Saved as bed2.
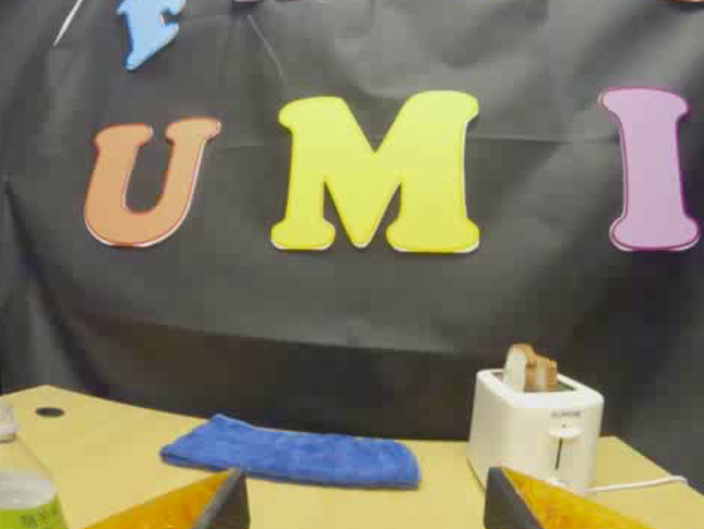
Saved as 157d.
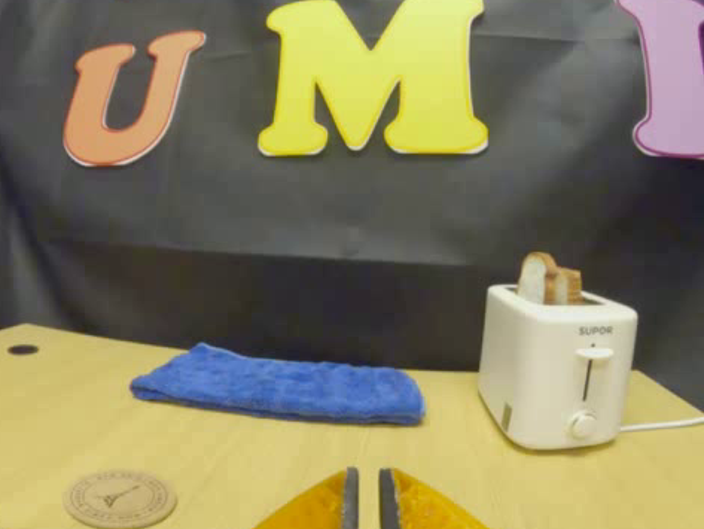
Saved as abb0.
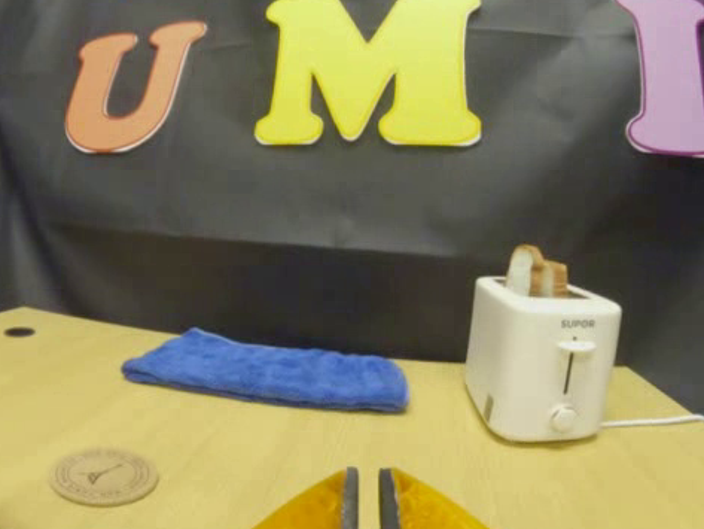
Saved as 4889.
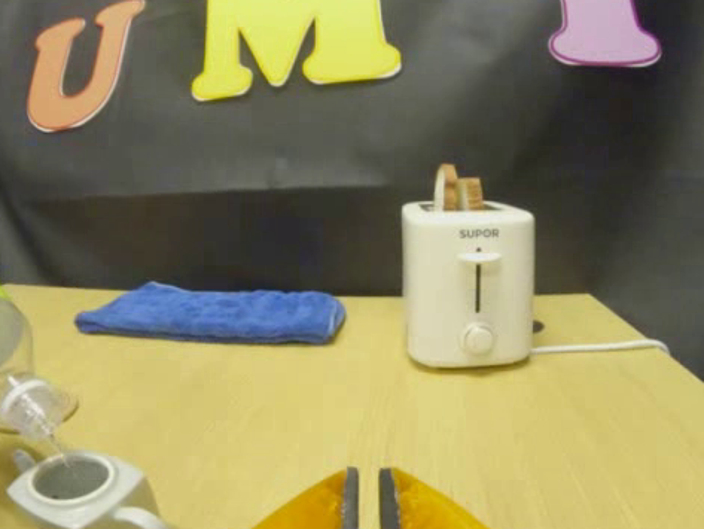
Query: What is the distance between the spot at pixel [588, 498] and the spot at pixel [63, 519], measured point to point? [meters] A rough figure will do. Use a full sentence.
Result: Measured point to point, the spot at pixel [588, 498] and the spot at pixel [63, 519] are 0.28 m apart.
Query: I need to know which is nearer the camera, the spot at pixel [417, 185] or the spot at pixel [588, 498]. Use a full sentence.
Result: Between the spot at pixel [417, 185] and the spot at pixel [588, 498], the one closer to the camera is the spot at pixel [588, 498].
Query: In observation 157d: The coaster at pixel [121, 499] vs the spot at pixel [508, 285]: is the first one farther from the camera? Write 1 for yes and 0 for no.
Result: 0
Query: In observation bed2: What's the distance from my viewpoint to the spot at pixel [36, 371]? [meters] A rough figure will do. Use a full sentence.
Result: The spot at pixel [36, 371] lies at roughly 0.91 m from the camera.
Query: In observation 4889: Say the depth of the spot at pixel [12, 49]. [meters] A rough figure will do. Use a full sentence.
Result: The camera sees the spot at pixel [12, 49] at a depth of 0.79 m.
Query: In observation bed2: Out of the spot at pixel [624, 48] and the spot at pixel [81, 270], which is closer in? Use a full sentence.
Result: Of the spot at pixel [624, 48] and the spot at pixel [81, 270], the one in front from the camera's view is the spot at pixel [624, 48].
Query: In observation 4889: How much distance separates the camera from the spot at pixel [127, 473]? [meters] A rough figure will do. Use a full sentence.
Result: The distance from the camera to the spot at pixel [127, 473] is 0.19 m.
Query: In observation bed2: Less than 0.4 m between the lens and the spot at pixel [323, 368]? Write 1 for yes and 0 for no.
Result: 0
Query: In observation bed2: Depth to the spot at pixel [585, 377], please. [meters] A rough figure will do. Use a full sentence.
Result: The spot at pixel [585, 377] sits 0.69 m from the camera.
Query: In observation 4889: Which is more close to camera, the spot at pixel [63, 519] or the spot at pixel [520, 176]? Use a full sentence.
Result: Measured from the camera, the closer of the spot at pixel [63, 519] and the spot at pixel [520, 176] is the spot at pixel [63, 519].
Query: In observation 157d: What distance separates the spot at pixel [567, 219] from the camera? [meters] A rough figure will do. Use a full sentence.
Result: The camera is separated from the spot at pixel [567, 219] by 0.60 m.
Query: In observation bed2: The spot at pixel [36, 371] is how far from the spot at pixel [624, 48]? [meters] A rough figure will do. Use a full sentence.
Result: Between the spot at pixel [624, 48] and the spot at pixel [36, 371], the distance is 1.47 m.
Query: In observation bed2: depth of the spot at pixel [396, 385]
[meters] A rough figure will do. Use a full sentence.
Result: The distance between the camera and the spot at pixel [396, 385] comes out to 0.75 m.
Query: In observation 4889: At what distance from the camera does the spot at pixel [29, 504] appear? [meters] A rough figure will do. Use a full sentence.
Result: Judging by eye, the spot at pixel [29, 504] is 0.15 m from the camera.
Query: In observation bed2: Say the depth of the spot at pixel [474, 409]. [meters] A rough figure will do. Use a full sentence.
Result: Looking through the camera, the spot at pixel [474, 409] is about 0.67 m away.
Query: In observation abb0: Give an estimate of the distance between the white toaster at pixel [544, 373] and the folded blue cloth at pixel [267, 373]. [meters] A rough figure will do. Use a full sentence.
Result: As the crow flies, the white toaster at pixel [544, 373] to the folded blue cloth at pixel [267, 373] is 0.33 m.
